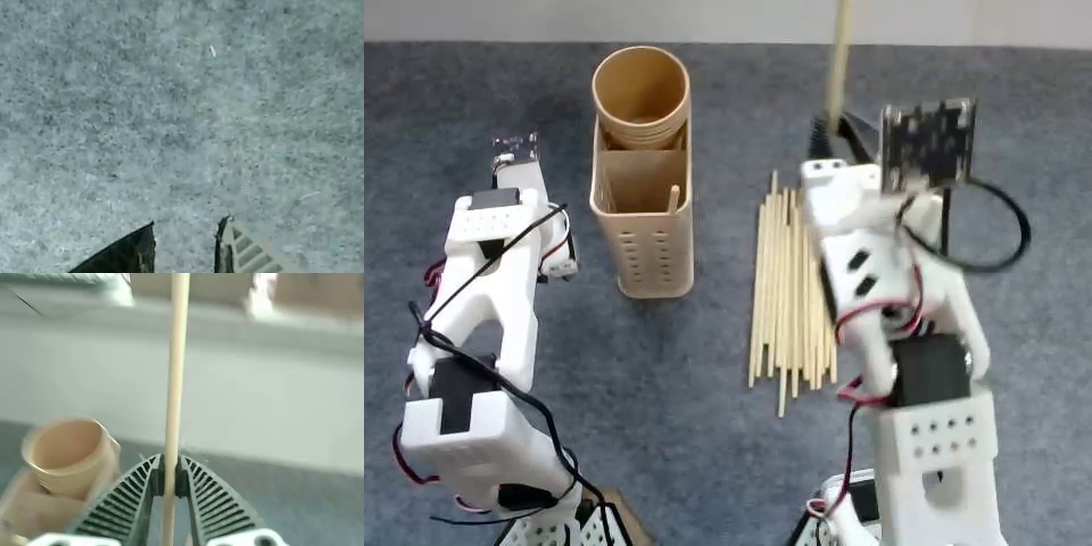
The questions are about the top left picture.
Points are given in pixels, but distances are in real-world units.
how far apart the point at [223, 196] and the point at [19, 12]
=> Around 7.2 cm.
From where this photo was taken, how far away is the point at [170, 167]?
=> Around 13.4 cm.
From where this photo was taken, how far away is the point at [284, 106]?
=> Around 13.0 cm.
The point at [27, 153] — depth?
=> Around 13.3 cm.
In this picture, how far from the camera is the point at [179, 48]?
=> Around 12.7 cm.
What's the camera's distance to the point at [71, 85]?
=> Around 12.9 cm.
